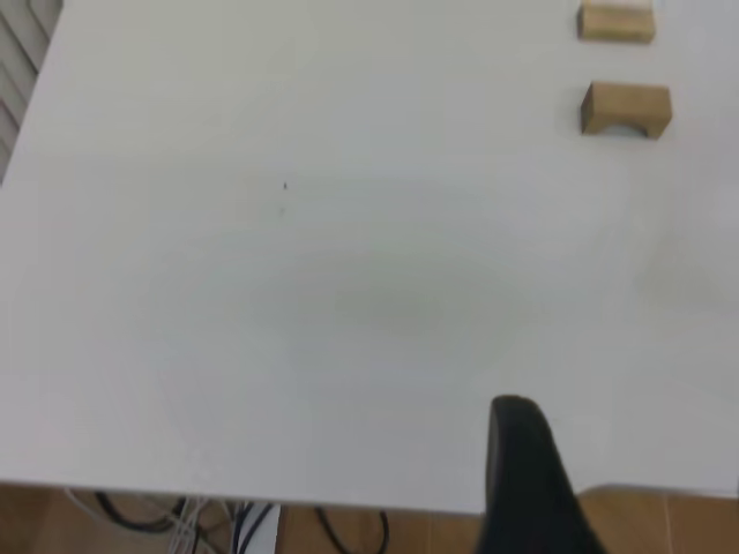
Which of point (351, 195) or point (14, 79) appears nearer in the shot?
point (351, 195)

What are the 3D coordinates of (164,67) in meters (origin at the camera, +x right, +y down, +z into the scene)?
(-0.180, -0.185, 0.603)

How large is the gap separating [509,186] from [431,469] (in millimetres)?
230

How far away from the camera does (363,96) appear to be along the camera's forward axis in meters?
0.594

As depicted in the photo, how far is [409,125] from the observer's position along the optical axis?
1.907ft

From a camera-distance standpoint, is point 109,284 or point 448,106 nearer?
point 109,284

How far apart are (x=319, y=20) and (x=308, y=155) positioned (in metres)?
0.144

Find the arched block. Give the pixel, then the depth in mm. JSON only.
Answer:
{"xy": [625, 111], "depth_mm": 545}

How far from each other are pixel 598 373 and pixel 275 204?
268 millimetres

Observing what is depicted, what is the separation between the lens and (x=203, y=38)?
617 mm

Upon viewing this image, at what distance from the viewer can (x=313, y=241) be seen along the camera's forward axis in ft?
1.752

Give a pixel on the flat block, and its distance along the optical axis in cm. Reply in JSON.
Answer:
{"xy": [616, 24], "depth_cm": 61.2}

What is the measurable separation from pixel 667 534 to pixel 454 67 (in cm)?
88.1

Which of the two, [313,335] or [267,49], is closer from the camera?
[313,335]

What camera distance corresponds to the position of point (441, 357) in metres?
0.495

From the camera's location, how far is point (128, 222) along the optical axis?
53.9 cm

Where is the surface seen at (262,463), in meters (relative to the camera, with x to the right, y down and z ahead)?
(-0.075, 0.116, 0.463)

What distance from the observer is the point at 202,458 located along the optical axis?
46.4 cm

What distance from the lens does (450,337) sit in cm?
50.2
